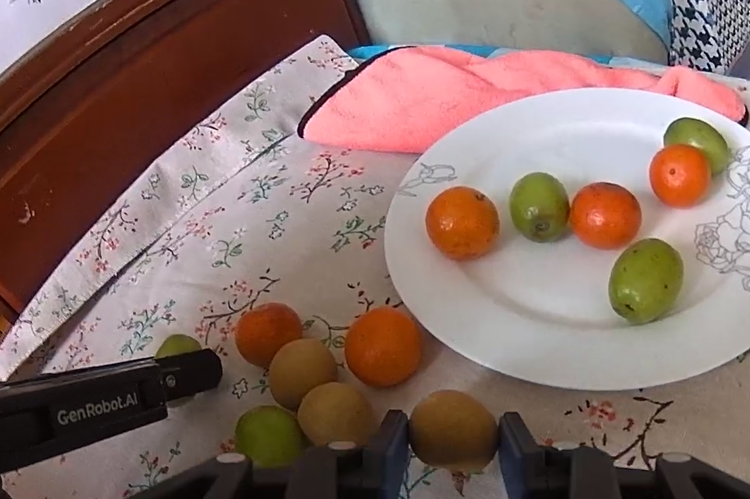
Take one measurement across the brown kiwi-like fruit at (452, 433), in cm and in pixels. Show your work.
Real size ≈ 2.2 cm
Endpoints: (444, 468), (462, 391)
Size in the image = √((462 − 444)² + (468 − 391)²) = 79 px
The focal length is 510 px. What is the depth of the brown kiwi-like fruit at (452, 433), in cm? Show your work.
Distance = focal length × real size ÷ size in the image = 510 × 2.2 ÷ 79 = 14.2 cm
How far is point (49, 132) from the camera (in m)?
0.28
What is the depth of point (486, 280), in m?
0.22
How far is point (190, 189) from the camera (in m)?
0.36
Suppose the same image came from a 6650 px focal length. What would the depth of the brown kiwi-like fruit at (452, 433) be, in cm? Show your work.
Distance = focal length × real size ÷ size in the image = 6650 × 2.2 ÷ 79 = 185.2 cm
